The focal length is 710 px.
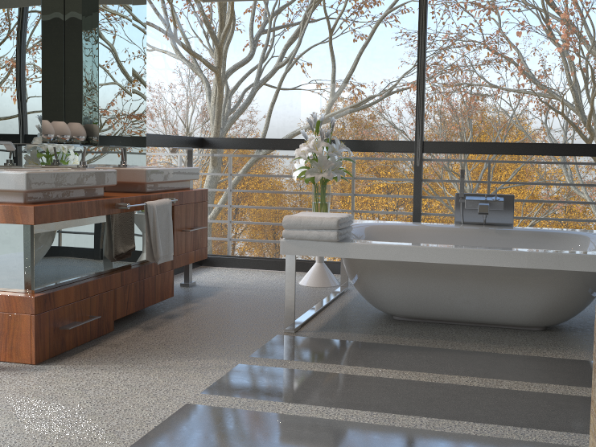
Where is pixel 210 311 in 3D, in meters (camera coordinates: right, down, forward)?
(-0.53, 0.53, 4.36)

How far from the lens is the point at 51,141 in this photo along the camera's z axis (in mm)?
4091

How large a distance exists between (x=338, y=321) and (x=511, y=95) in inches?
150

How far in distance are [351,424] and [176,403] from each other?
68 cm

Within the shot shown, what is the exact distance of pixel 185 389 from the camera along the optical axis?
294 centimetres

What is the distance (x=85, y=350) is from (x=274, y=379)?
100 centimetres

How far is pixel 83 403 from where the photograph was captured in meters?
2.77

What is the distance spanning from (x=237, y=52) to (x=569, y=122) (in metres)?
10.6

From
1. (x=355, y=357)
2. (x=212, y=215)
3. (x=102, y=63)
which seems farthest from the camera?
(x=212, y=215)

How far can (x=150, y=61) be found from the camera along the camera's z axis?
23.1 ft

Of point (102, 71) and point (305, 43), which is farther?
point (305, 43)

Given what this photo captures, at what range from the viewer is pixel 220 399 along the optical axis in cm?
282

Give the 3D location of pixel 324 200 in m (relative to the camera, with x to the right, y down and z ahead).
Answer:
(0.20, -0.17, 5.20)

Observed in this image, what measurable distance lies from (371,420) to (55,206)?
175 cm

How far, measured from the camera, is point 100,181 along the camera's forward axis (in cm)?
378

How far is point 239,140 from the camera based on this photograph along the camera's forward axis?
5.89m

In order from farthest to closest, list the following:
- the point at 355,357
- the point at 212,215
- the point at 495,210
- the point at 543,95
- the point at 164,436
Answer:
the point at 212,215
the point at 543,95
the point at 495,210
the point at 355,357
the point at 164,436

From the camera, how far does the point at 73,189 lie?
3.64 meters

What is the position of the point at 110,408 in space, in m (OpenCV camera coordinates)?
(-0.70, 0.69, 2.72)

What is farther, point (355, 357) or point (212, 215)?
point (212, 215)

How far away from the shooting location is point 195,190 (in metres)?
4.77

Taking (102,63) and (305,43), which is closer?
(102,63)

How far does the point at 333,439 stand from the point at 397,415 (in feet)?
1.10
